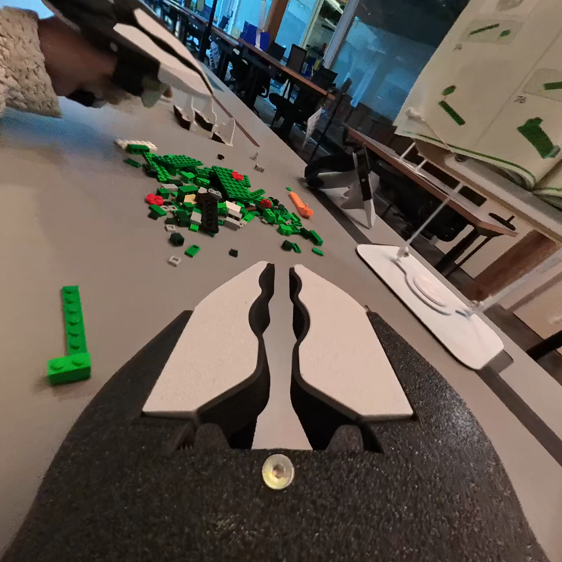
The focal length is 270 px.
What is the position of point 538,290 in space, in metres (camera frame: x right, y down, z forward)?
(2.745, 0.099, 2.848)

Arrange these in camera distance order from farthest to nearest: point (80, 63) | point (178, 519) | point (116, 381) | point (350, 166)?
point (350, 166) → point (80, 63) → point (116, 381) → point (178, 519)

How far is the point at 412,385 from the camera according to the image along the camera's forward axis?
69 millimetres

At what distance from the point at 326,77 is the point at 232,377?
4.22 meters

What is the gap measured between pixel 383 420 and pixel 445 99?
394 mm

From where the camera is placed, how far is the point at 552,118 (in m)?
0.26

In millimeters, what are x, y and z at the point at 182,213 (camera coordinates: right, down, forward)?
(-98, -67, 269)

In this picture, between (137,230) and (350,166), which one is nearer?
(137,230)

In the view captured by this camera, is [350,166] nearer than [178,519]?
No

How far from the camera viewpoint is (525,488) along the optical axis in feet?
0.70

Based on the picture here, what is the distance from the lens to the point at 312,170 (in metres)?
0.53

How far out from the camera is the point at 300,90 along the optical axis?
2995 mm

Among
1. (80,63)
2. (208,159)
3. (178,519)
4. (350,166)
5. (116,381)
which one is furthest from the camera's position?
(350,166)

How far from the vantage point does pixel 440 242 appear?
3616 millimetres

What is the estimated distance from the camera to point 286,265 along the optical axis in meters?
0.30

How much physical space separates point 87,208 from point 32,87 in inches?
5.25

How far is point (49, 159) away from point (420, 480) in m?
0.35

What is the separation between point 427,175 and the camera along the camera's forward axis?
189.2 centimetres

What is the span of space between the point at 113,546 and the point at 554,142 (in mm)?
407

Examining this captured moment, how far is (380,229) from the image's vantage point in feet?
1.82

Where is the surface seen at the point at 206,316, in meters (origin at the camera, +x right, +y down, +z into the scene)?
(-0.025, 0.012, 0.091)

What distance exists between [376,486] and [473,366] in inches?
13.51
